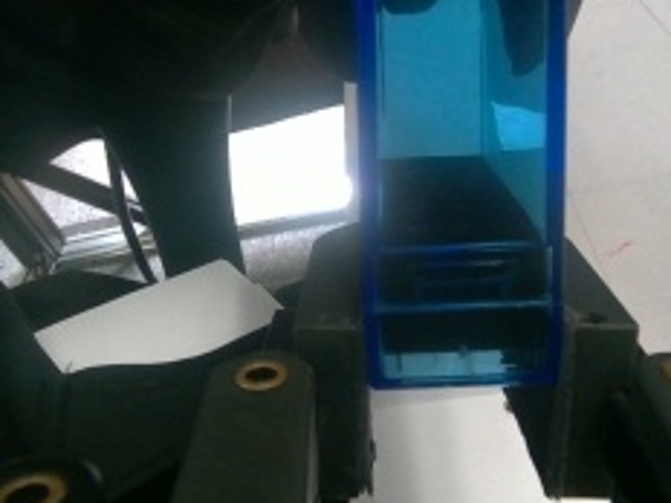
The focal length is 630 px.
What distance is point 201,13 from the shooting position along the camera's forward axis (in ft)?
0.941

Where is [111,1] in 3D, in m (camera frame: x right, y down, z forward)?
(-0.101, -0.114, 0.291)

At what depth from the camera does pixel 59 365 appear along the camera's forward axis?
0.942ft

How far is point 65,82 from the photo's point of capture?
333mm

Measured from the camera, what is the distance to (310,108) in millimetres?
1307

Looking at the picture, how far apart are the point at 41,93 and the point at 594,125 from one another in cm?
28.9

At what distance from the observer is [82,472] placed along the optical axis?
6.3cm

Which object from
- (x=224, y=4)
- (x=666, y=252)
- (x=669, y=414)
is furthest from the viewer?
(x=224, y=4)

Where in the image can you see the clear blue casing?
(458, 140)

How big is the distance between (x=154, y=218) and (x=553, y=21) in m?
0.414

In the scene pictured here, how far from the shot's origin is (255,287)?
0.339m

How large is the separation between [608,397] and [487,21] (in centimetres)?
5.0

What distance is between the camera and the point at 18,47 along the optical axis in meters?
0.318

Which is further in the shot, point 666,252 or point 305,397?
point 666,252

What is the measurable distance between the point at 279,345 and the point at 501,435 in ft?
0.491

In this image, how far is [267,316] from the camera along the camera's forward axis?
0.319 meters

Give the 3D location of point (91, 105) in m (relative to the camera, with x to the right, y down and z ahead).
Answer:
(-0.133, -0.081, 0.354)

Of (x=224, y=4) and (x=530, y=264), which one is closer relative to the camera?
(x=530, y=264)
